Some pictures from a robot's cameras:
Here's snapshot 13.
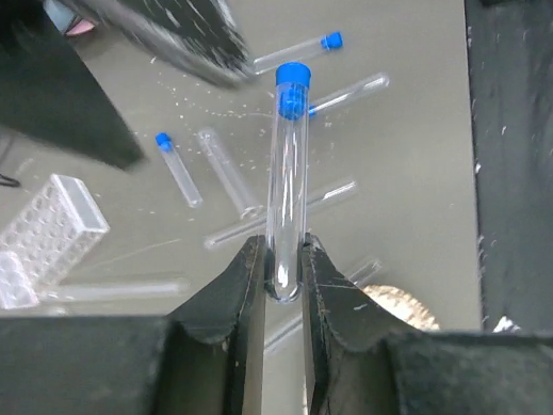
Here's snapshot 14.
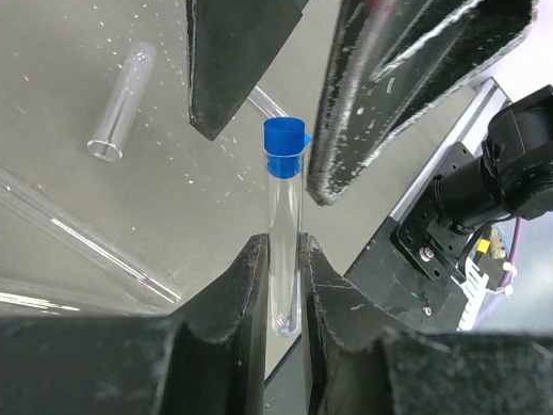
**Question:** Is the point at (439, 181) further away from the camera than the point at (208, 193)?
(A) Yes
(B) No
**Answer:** A

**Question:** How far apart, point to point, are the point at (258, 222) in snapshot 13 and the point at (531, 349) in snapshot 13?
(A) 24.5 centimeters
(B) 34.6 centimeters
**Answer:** B

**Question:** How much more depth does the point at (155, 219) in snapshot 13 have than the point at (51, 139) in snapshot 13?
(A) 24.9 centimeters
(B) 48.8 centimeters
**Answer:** A

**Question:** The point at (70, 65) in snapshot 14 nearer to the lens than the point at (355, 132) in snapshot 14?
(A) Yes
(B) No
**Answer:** B

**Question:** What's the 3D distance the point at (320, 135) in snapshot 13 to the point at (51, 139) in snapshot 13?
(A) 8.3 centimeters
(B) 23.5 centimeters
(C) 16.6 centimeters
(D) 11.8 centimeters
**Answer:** B

